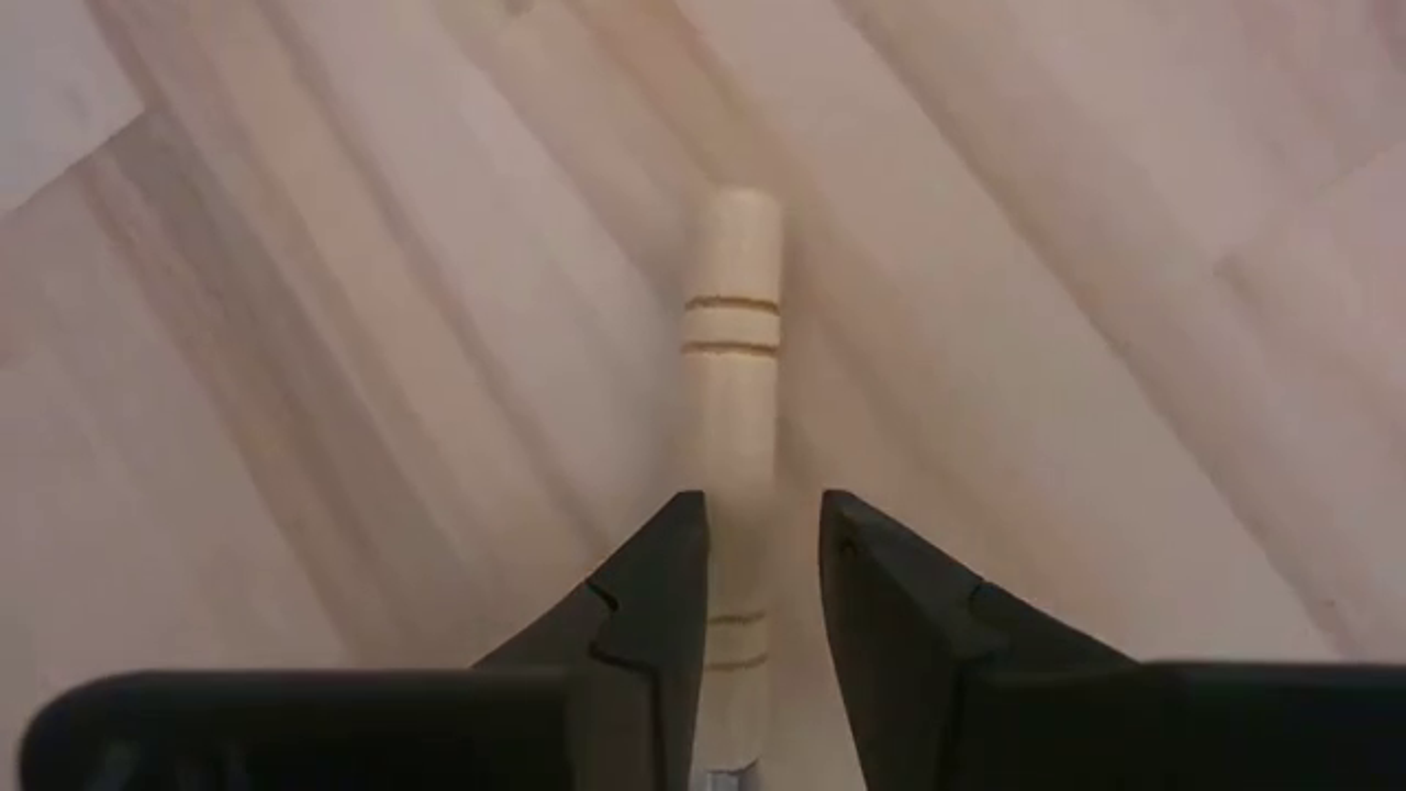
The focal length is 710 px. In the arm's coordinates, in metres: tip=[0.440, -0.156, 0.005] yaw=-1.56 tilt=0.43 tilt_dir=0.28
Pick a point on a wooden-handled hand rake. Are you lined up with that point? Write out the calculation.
Wooden-handled hand rake: pixel (732, 350)
Going straight down, the gripper lands at: (765, 519)
Offset right in the image ~ -0.005 m
Offset up in the image ~ 0.025 m
Image right, in the arm's axes = (cos(yaw), sin(yaw)) = (cos(-1.56), sin(-1.56)) = (0.011, -1.000)
Image up, in the arm's axes = (-sin(yaw), cos(yaw)) = (1.000, 0.011)
Move = offset right * image right + offset up * image up = -0.005 * (0.011, -1.000) + 0.025 * (1.000, 0.011) = (0.025, 0.005) m
Goal = tip + move = (0.440, -0.156) + (0.025, 0.005) = (0.465, -0.151) m
Distance to move = sqrt(0.025**2 + 0.005**2) = 0.025 m
Lined up (within 0.02 m)? 0.025 >= 0.02, so no
